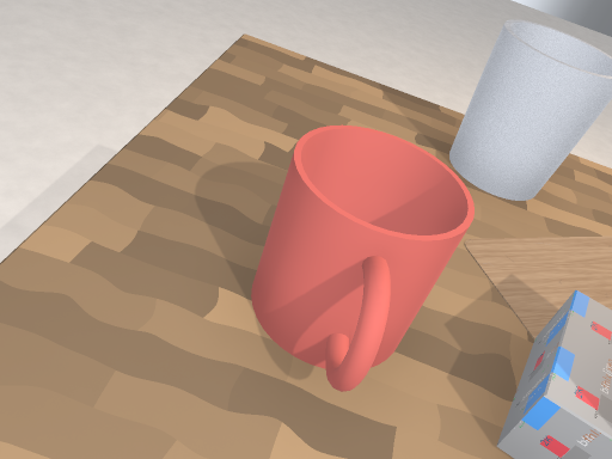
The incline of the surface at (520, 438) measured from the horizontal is 90°.
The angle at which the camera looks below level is 37°.
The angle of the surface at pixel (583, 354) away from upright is 90°.
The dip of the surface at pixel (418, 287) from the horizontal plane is 89°.
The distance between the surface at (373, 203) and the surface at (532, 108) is 17 cm.
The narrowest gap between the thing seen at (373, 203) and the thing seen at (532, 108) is 16 cm.
